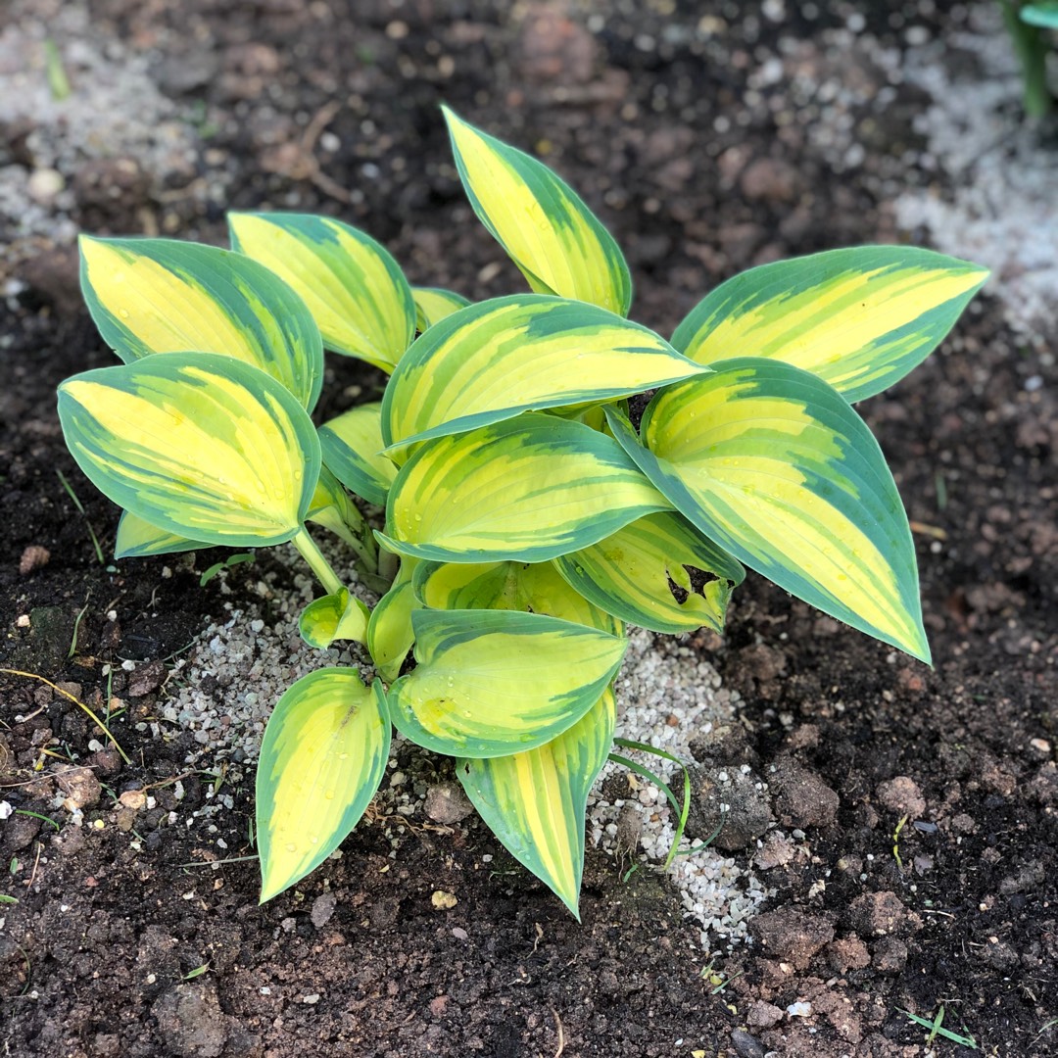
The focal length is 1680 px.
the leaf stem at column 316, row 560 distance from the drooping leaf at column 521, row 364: 11cm
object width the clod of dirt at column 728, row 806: 3cm
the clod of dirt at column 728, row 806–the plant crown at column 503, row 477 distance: 17cm
